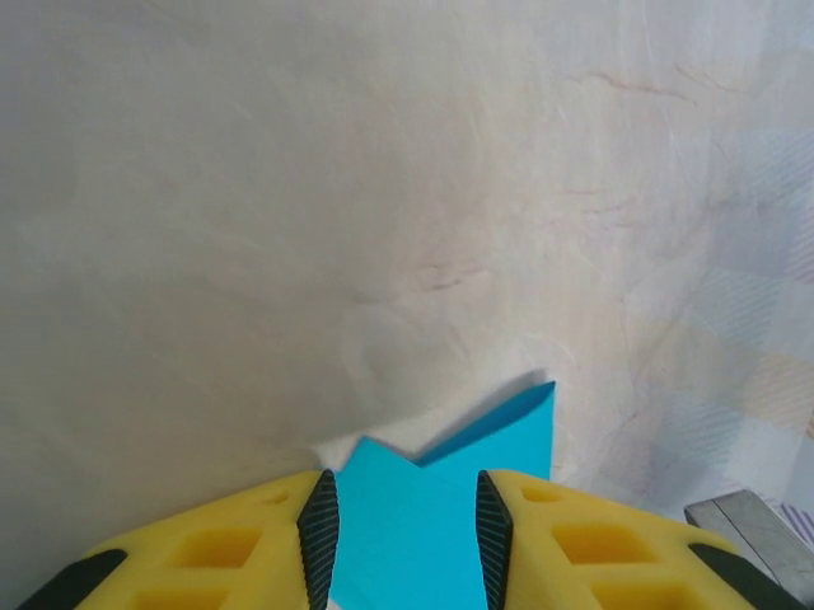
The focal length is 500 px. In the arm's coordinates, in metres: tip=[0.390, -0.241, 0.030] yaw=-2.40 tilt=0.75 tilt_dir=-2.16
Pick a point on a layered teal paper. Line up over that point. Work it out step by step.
Layered teal paper: pixel (408, 543)
Going straight down, the gripper lands at: (372, 473)
Offset right in the image ≈ 0.010 m
Offset up in the image ≈ -0.023 m
Image right, in the arm's axes = (cos(yaw), sin(yaw)) = (cos(-2.40), sin(-2.40)) = (-0.737, -0.675)
Image up, in the arm's axes = (-sin(yaw), cos(yaw)) = (0.675, -0.737)
Move = offset right × image right + offset up × image up = 0.010 × (-0.737, -0.675) + (-0.023) × (0.675, -0.737) = (-0.023, 0.010) m
Goal = tip + move = (0.390, -0.241) + (-0.023, 0.010) = (0.367, -0.231) m
Distance to move = √((-0.023)² + 0.010²) = 0.025 m
Lined up before moving (within 0.02 m)? 0.025 ≥ 0.02, so no
